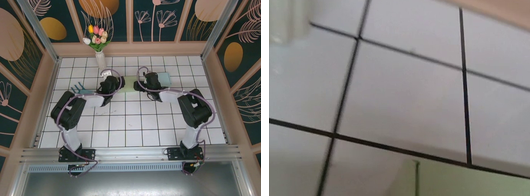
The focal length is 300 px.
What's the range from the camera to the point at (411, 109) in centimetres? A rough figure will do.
24
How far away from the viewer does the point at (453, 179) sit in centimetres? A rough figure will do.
16
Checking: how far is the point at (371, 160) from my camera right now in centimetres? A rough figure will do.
20
